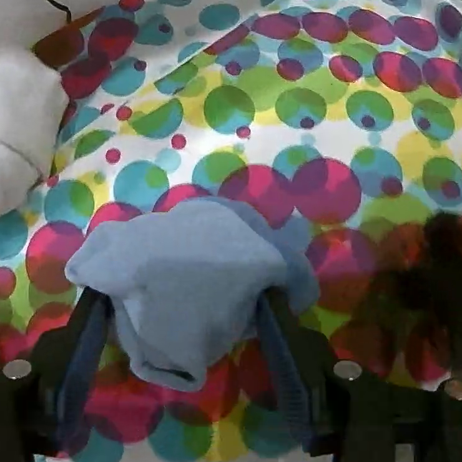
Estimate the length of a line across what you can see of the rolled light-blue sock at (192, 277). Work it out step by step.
Real size ≈ 4.8 cm
Edges: (145, 214), (240, 342)
Size in the image = √((240 - 145)² + (342 - 214)²) = 159 px
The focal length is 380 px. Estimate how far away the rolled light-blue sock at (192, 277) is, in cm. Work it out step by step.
Depth = focal length × real size / size in the image = 380 × 4.8 / 159 = 11.5 cm
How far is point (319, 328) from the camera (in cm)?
12.6
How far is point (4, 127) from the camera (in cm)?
13.8
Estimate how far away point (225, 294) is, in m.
0.105
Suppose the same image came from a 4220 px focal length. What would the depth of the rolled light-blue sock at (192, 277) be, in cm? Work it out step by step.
Depth = focal length × real size / size in the image = 4220 × 4.8 / 159 = 127.4 cm
